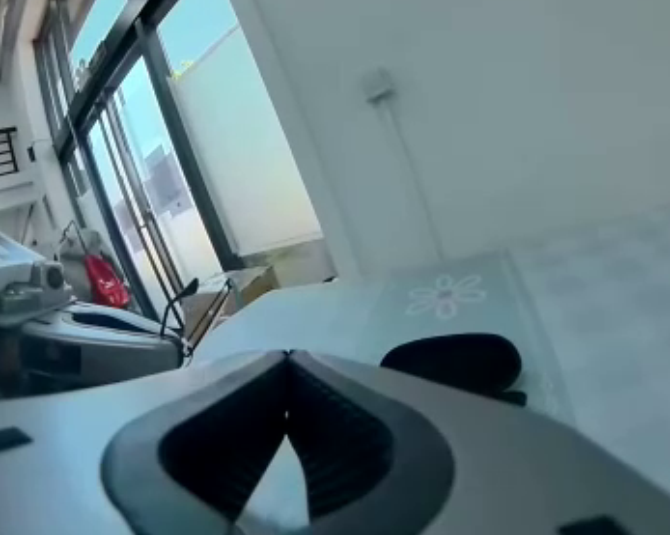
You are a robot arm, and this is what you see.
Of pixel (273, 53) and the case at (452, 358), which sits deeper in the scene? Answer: In terms of distance to the camera, between pixel (273, 53) and the case at (452, 358) the larger belongs to pixel (273, 53).
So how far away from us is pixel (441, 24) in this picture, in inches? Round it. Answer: From where the picture was taken, pixel (441, 24) is about 24 in away.
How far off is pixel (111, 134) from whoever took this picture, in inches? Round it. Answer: Pixel (111, 134) has a depth from the camera of 72 in.
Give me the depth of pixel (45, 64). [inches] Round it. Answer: The range from the camera to pixel (45, 64) is 78 in.
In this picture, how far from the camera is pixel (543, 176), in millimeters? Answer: Pixel (543, 176) sits 698 mm from the camera.
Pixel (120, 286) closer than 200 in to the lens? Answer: yes
